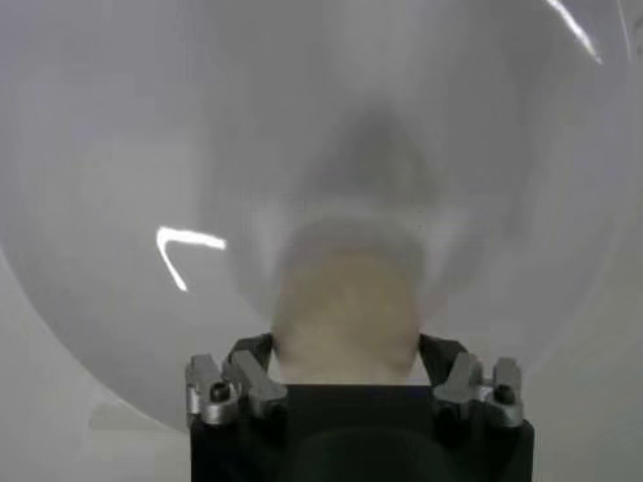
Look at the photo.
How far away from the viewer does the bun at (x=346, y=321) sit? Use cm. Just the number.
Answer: 22.9
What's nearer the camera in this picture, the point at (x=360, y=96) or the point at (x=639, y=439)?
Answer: point at (x=360, y=96)
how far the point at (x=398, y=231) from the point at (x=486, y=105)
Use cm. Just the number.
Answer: 8.1
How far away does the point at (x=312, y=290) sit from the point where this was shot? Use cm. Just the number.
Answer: 23.5
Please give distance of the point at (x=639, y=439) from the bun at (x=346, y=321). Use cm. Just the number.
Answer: 22.4
